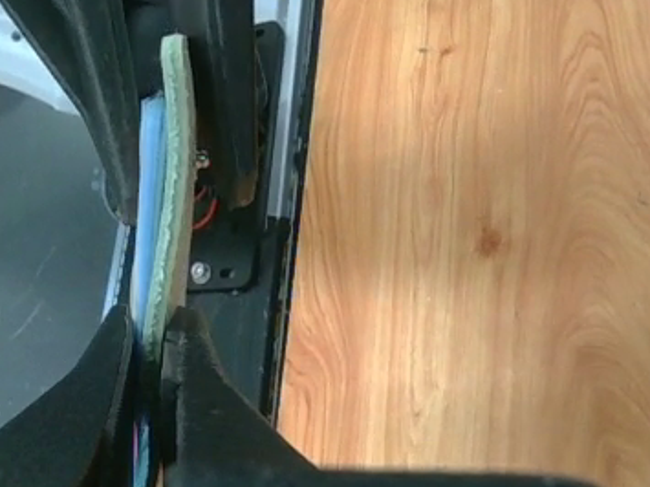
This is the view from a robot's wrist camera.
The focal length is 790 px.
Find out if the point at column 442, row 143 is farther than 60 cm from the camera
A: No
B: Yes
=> A: No
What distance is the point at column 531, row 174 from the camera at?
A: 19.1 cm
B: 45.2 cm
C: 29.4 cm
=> B: 45.2 cm
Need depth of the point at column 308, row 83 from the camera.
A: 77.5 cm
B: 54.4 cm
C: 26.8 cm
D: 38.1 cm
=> B: 54.4 cm
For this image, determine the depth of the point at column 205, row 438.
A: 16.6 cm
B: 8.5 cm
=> B: 8.5 cm
